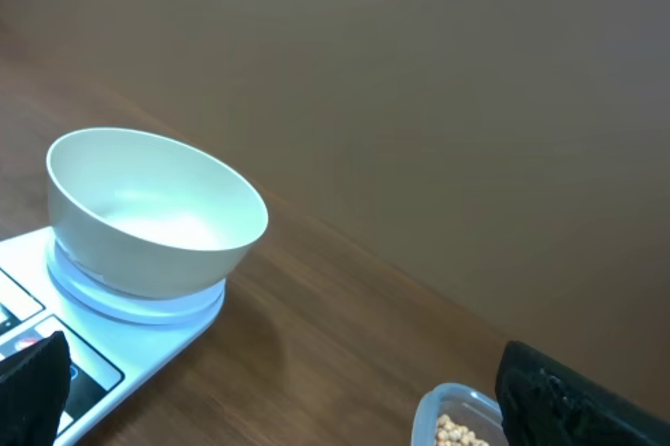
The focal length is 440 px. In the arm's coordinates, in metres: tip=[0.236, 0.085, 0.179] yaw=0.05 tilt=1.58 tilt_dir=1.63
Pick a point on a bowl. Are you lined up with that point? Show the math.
Bowl: pixel (160, 215)
Going straight down, the gripper lands: below the image
Error right in the image ≈ -0.062 m
Error up in the image ≈ 0.285 m
Image right, in the arm's axes = (cos(yaw), sin(yaw)) = (cos(0.05), sin(0.05)) = (0.999, 0.050)
Image up, in the arm's axes = (-sin(yaw), cos(yaw)) = (-0.050, 0.999)
Move = error right * image right + error up * image up = -0.062 * (0.999, 0.050) + 0.285 * (-0.050, 0.999) = (-0.076, 0.282) m
Target = tip + move = (0.236, 0.085) + (-0.076, 0.282) = (0.160, 0.367) m
Length of the move = sqrt((-0.076)^2 + 0.282^2) = 0.292 m
Lined up (within 0.02 m)? 0.292 >= 0.02, so no
